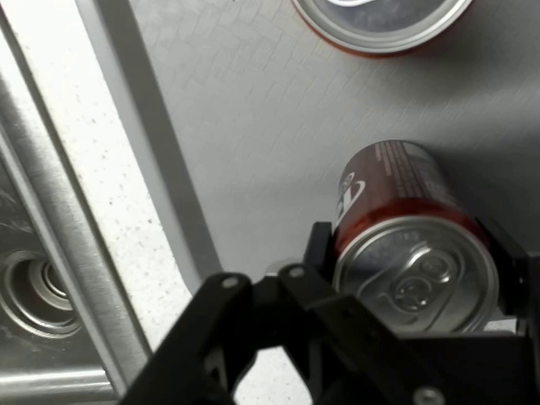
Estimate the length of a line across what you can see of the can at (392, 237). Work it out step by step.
Real size ≈ 4.9 cm
Endpoints: (334, 237), (484, 237)
Apparent size = 484 - 334 = 150 px
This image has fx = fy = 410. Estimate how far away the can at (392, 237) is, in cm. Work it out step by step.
Distance from the camera = focal length × real size / apparent size = 410 × 4.9 / 150 = 13.4 cm
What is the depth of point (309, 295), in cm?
10.8
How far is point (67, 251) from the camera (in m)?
0.28
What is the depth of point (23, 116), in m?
0.25
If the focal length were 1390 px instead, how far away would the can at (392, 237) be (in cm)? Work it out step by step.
Distance from the camera = focal length × real size / apparent size = 1390 × 4.9 / 150 = 45.4 cm
